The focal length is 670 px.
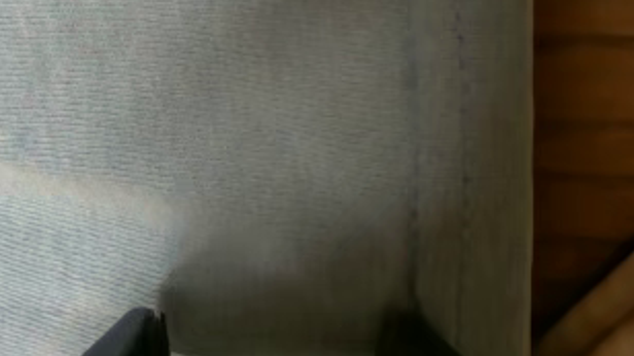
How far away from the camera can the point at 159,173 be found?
9.9 cm

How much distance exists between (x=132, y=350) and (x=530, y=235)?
5.4cm

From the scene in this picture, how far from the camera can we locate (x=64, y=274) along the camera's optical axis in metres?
0.11

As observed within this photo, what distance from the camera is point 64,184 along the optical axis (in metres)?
0.10

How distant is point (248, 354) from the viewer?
10.4 centimetres

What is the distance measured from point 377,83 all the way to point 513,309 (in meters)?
0.04

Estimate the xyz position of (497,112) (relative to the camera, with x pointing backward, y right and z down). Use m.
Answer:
(-0.091, 0.024, -0.009)

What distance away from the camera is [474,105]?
9.1 cm

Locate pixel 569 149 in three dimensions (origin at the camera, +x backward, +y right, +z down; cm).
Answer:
(-9.1, 3.3, -0.4)

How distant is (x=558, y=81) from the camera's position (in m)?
0.09

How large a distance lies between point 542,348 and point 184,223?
0.175ft

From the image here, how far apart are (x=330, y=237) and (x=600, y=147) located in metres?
0.04

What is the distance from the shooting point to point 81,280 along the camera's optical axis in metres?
0.11

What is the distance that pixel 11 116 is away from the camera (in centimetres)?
10.1

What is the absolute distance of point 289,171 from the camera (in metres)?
0.10

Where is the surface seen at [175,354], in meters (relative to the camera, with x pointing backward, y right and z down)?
(-0.107, -0.022, 0.027)

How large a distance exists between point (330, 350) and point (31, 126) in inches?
2.24

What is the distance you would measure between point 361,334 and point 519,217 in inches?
1.11
